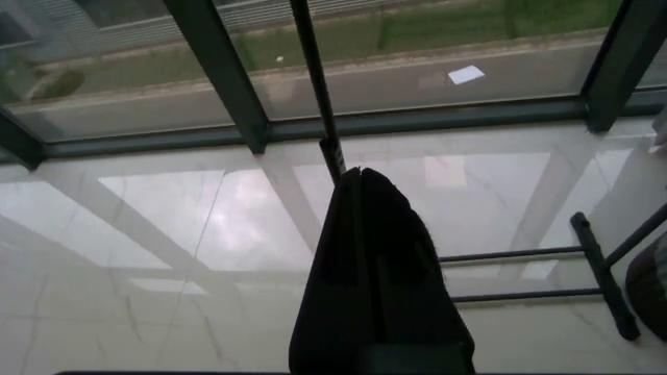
> Out of the spot at pixel (604, 240) and the spot at pixel (221, 142), which one is the farther away? Tell me briefly.
The spot at pixel (221, 142) sits farther back.
> how far is the spot at pixel (595, 257) from the spot at pixel (558, 92) in real life
Tell me briefly.
Roughly 0.73 m.
> Judging by depth only, is the spot at pixel (38, 354) nearer to the viewer than the spot at pixel (595, 257)?
no
